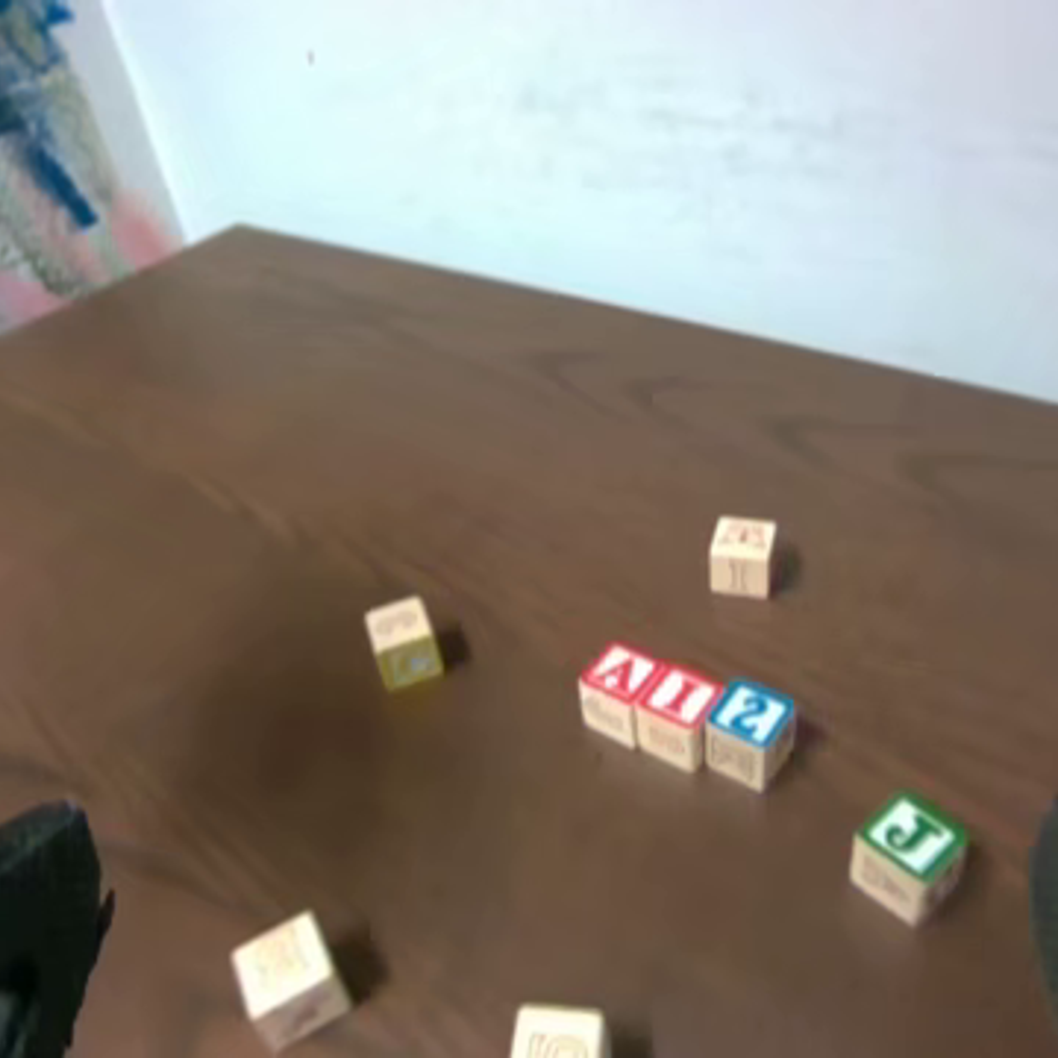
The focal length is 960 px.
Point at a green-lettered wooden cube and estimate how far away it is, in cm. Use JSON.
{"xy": [404, 648], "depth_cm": 47.0}
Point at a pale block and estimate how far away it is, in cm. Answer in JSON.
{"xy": [745, 533], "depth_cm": 50.0}
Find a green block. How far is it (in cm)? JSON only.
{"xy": [915, 836], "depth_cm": 35.4}
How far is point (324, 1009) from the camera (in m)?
0.347
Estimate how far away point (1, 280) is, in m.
1.104
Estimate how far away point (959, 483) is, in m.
0.560
